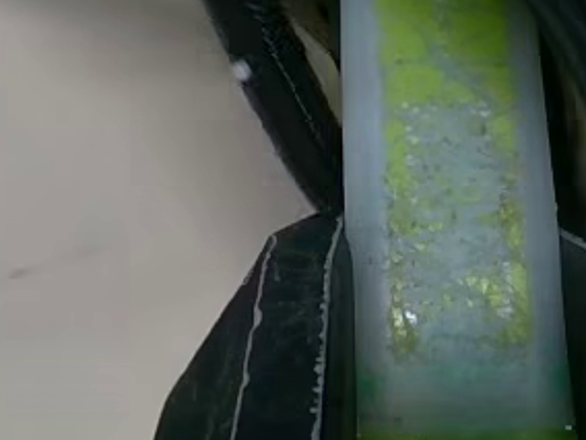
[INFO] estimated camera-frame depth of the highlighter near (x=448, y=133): 4 inches
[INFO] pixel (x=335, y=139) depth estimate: 4 inches
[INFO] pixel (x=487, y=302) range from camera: 3 inches
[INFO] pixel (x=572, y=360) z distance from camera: 3 inches
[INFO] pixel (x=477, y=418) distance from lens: 3 inches
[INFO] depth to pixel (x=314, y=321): 3 inches
